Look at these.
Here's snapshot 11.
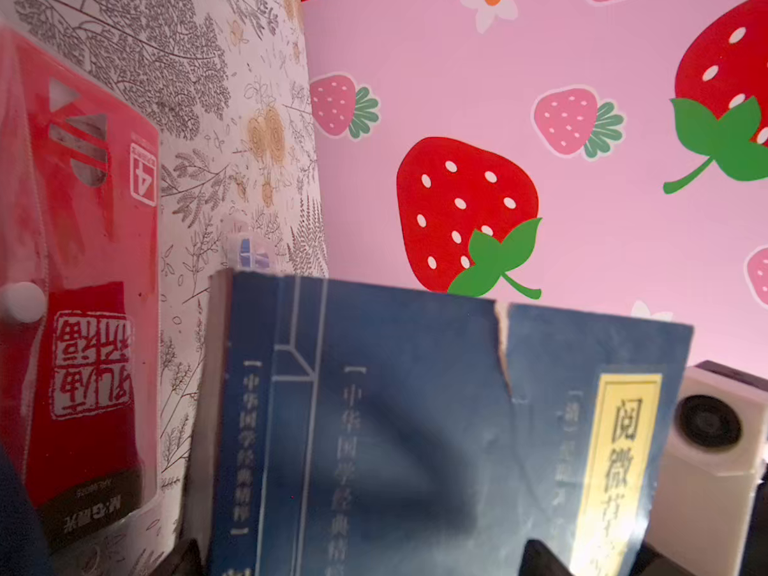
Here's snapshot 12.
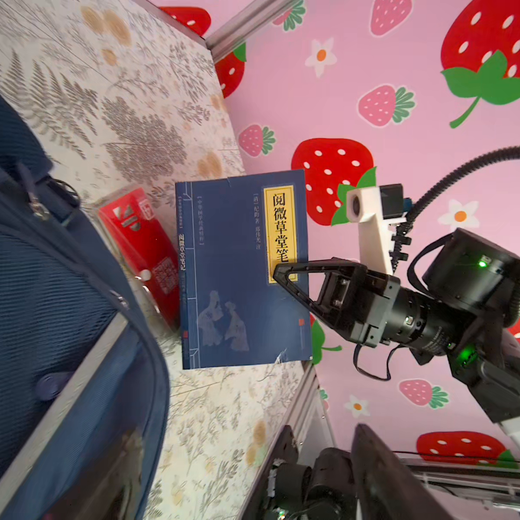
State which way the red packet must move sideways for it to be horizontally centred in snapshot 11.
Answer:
Right.
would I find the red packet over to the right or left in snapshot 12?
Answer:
Left.
